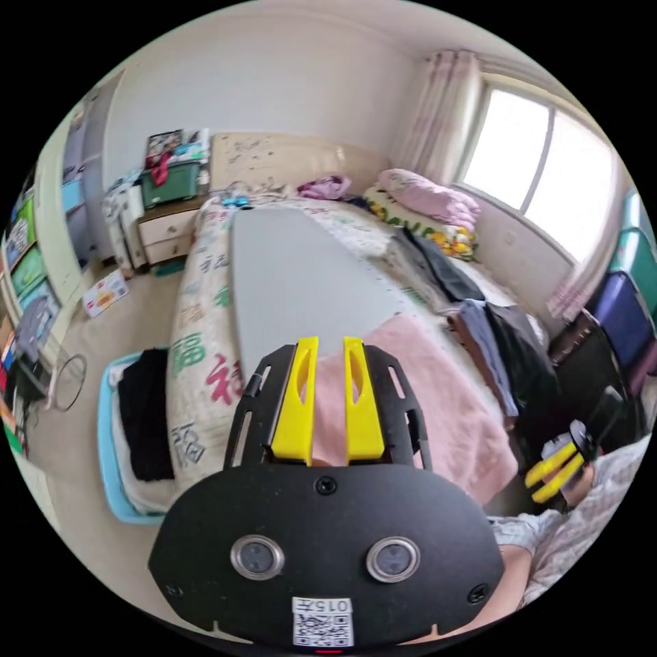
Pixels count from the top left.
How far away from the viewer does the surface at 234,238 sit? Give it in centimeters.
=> 74.8 cm.
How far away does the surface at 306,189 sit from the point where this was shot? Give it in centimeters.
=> 165.3 cm.
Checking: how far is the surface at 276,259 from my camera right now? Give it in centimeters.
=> 66.4 cm.
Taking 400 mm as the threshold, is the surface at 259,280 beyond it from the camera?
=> Yes.
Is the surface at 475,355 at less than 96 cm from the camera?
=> Yes.
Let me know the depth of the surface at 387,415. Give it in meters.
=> 0.072 m.
